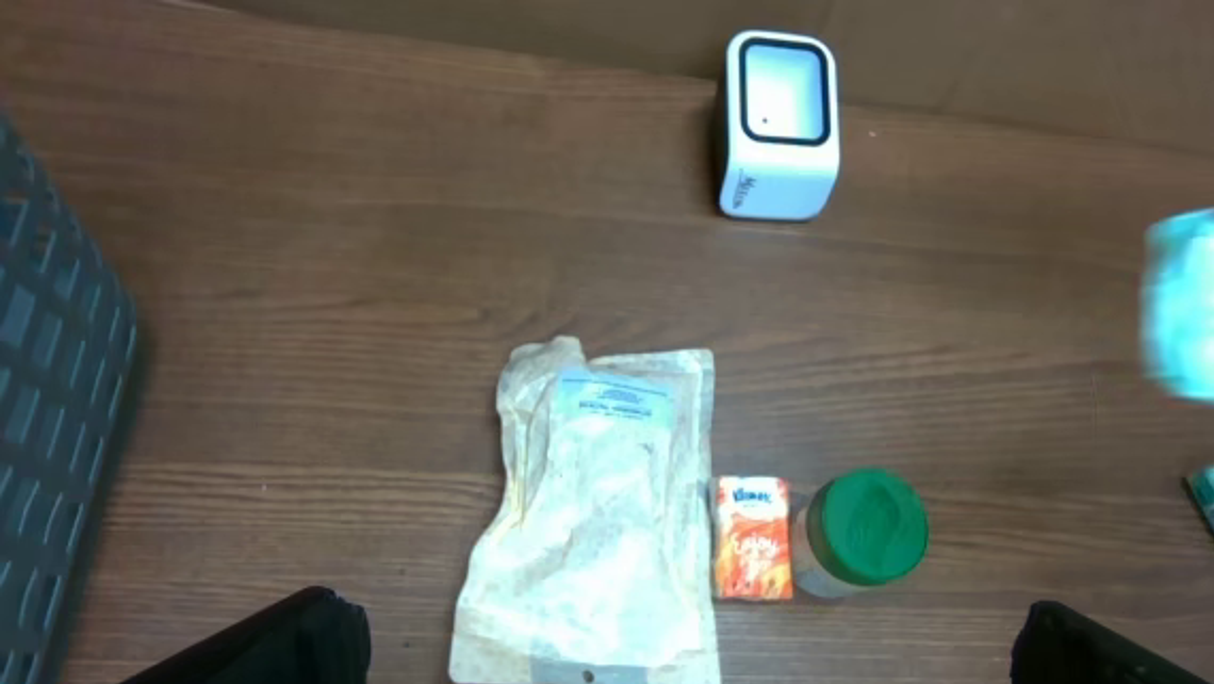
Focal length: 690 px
Prompt: Would 'it's to the right of the pale pouch at [584, 614]' be a correct hint for locating the white barcode scanner at [778, 92] in this photo?
Response: yes

Prompt: If fog creeps into the image from the top edge, which of the bottle at [859, 531] or the white barcode scanner at [778, 92] is swallowed first?
Response: the white barcode scanner

Prompt: If rows were numbered upward starting from the bottom edge, which of the white barcode scanner at [778, 92] or the pale pouch at [584, 614] would be in a lower-numbered row?
Response: the pale pouch

Prompt: If the arm picks up objects in order from the left of the image to the right, which does it grab first, the bottle at [859, 531] or the pale pouch at [584, 614]?
Response: the pale pouch

Prompt: Ignoring the half of the frame that the bottle at [859, 531] is in, which half remains to look at, right or left?
Response: left

